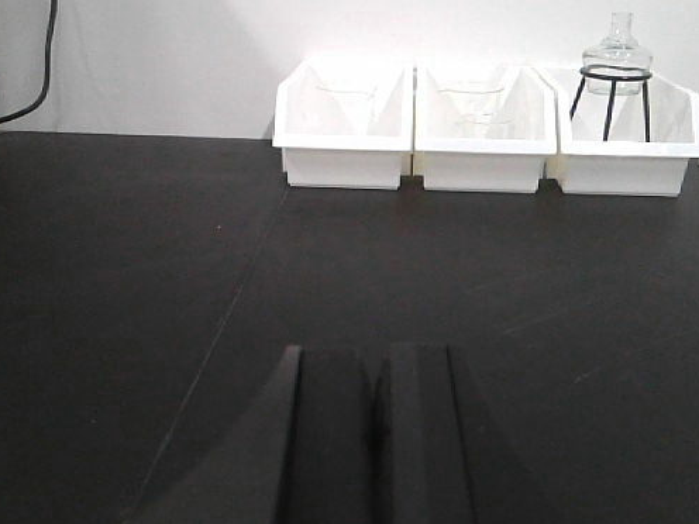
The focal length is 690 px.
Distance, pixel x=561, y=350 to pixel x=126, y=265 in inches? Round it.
Around 14 in.
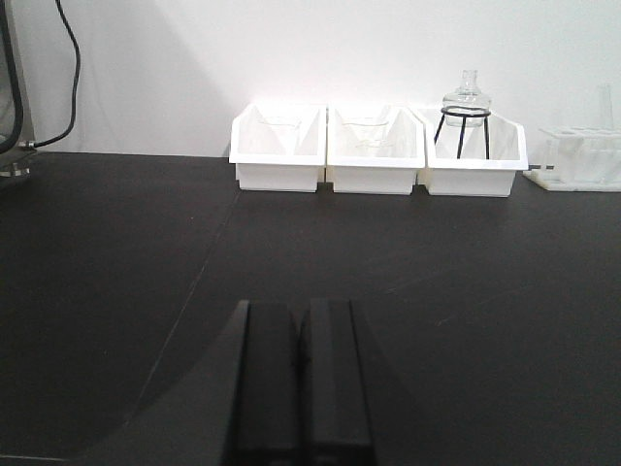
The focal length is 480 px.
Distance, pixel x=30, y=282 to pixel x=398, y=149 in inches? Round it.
Around 24 in.
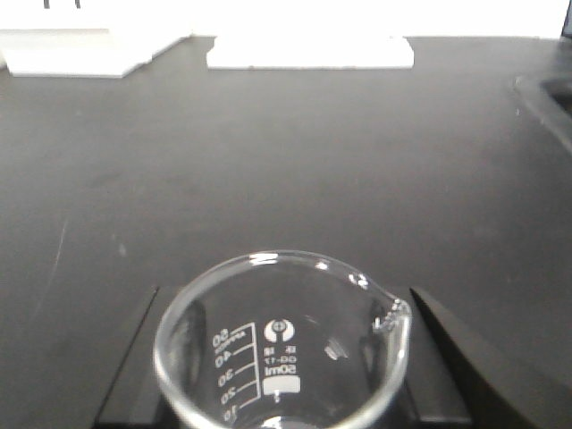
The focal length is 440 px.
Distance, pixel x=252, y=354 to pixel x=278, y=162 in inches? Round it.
Around 9 in.
